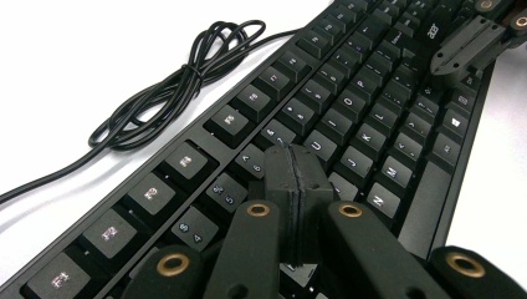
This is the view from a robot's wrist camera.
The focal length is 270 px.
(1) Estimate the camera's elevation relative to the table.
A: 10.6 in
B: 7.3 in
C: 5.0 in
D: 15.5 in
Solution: C
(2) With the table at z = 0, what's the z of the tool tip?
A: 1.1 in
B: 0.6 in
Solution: A
